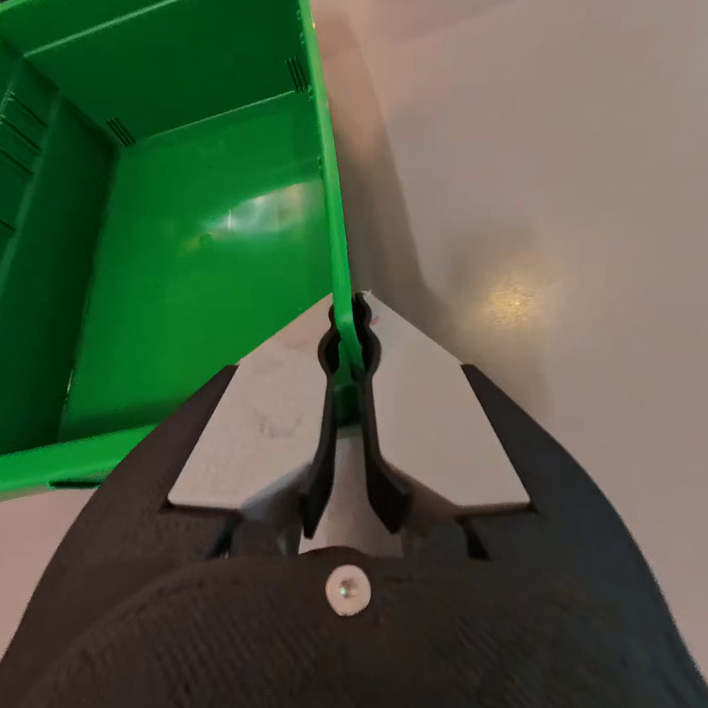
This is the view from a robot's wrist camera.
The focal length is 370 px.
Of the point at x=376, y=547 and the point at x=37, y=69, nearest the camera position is the point at x=376, y=547.
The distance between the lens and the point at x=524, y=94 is 24 centimetres.
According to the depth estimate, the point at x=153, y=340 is 24 centimetres from the camera.
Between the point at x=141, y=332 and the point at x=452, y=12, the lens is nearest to the point at x=141, y=332.
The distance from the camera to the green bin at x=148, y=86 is 26 centimetres.
